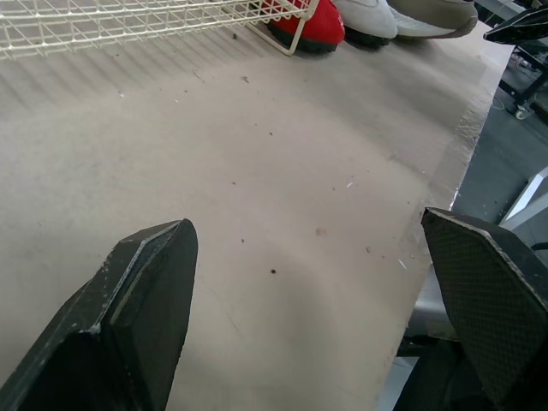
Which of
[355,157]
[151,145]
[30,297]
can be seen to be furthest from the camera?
[355,157]

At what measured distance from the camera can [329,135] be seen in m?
0.23

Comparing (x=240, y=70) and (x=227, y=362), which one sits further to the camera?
(x=240, y=70)

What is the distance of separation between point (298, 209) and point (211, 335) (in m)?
0.08

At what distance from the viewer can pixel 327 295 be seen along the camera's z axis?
0.14 meters

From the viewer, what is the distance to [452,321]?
0.270ft

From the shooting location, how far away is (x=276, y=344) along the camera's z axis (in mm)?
123

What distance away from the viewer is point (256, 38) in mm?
283

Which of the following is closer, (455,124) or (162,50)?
(162,50)

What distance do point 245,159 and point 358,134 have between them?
103mm

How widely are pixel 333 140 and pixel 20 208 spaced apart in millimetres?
176

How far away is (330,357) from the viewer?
0.13 metres

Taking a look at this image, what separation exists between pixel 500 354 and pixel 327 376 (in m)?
0.07

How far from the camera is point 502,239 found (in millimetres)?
70

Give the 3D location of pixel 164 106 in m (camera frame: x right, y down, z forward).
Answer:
(-0.061, -0.053, 0.187)

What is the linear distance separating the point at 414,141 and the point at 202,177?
182 mm

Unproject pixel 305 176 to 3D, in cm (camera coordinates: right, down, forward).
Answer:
(1.7, -1.5, 19.5)

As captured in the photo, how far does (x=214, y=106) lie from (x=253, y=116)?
0.081 ft

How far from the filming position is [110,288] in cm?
6.0

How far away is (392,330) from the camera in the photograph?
5.76 inches

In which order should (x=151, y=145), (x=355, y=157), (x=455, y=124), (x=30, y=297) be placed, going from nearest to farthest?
1. (x=30, y=297)
2. (x=151, y=145)
3. (x=355, y=157)
4. (x=455, y=124)

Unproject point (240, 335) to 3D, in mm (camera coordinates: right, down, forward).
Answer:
(-12, 47, 120)
